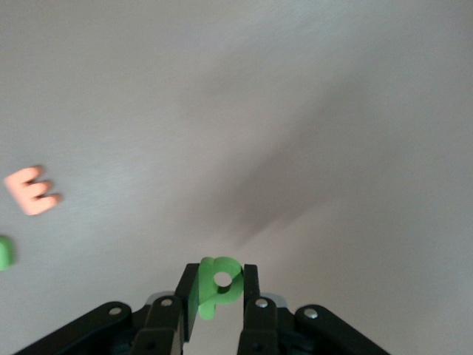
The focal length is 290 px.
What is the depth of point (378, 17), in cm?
20.7
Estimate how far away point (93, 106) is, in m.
0.201
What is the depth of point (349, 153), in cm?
22.2
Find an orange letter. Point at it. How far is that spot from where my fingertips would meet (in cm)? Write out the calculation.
Where the fingertips would meet: pixel (220, 289), depth ≈ 16.4 cm
Orange letter: pixel (33, 191), depth ≈ 20.0 cm
Forward = object depth - fingertip depth = 20.0 - 16.4 = 3.6 cm
Right of the fingertips ≈ -13.4 cm
Down from the fingertips ≈ -5.5 cm
Straight-line distance = √(forward² + right² + down²) = √(3.6² + (-13.4)² + (-5.5)²) = 14.9 cm
